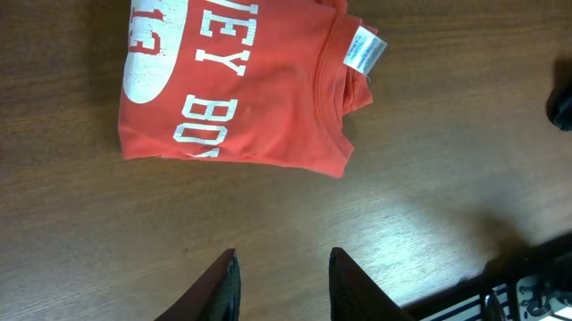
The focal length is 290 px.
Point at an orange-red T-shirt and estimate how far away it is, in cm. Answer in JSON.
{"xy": [243, 88], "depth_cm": 24.4}
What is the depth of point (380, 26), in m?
0.34
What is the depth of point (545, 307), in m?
0.38
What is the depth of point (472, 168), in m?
0.38
